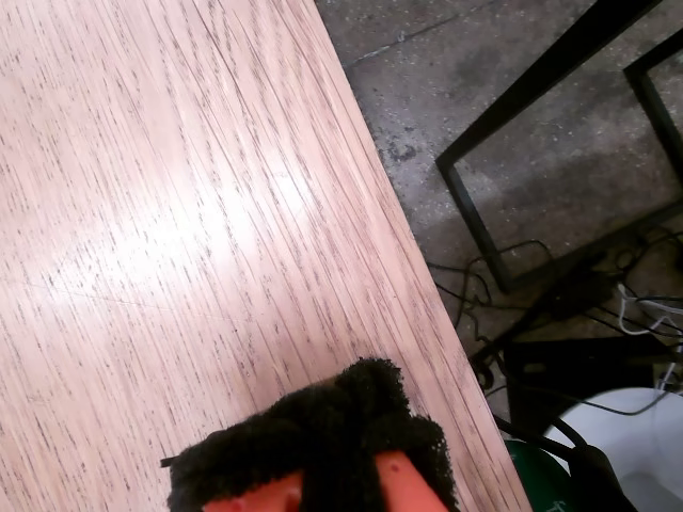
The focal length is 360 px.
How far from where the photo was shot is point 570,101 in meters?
0.652

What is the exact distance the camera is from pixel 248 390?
5.32 inches

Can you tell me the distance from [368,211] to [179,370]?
0.092 metres

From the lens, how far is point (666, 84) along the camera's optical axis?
64.9 cm

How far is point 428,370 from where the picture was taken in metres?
0.135

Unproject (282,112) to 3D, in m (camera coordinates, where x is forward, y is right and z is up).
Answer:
(0.134, -0.011, 0.053)

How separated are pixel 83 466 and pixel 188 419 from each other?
0.144 ft

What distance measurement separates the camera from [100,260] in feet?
0.440

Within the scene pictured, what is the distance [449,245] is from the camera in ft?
2.233

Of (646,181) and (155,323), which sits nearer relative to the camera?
(155,323)

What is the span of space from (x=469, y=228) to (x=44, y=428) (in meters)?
0.680

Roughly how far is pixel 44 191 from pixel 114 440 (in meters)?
0.096

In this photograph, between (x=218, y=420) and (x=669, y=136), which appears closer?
(x=218, y=420)

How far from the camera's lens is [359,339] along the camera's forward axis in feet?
0.442

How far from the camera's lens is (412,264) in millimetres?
136

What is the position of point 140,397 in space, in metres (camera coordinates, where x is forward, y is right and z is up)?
(0.135, -0.064, -0.053)

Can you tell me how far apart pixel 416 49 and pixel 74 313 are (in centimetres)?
70.3

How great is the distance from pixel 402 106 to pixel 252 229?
0.616 metres

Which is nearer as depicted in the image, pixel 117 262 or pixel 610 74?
pixel 117 262

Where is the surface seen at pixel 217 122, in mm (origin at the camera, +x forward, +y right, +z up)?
(134, -35, 49)

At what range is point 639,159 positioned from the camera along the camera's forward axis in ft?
2.159
